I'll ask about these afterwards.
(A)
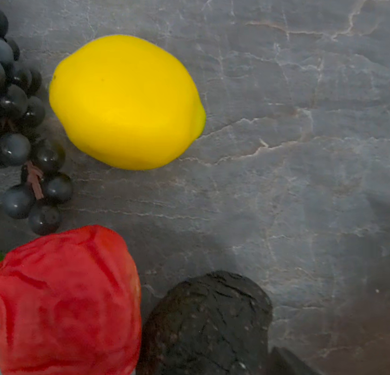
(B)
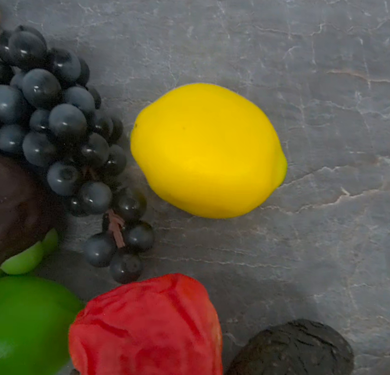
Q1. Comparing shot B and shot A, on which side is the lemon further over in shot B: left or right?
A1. Right

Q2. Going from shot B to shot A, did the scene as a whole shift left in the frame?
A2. Yes

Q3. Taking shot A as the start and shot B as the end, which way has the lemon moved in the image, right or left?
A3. Right

